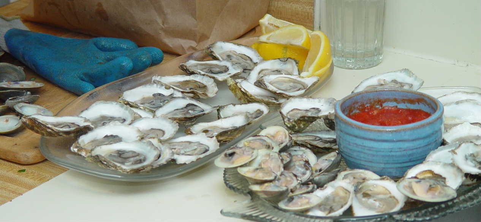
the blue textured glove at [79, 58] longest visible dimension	233 mm
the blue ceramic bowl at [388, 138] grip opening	112 mm
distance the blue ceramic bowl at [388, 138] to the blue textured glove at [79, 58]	567 mm
